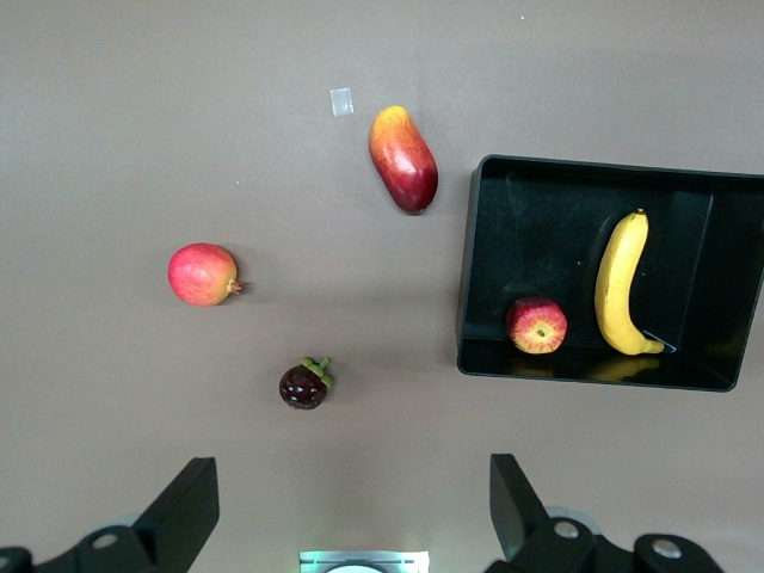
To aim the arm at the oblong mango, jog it 0.031 meters right and 0.178 meters up.
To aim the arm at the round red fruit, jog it 0.203 meters left and 0.051 meters up.
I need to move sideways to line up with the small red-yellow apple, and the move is 0.189 meters right.
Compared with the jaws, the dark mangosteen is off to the left.
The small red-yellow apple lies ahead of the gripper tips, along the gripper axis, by 0.385 meters.
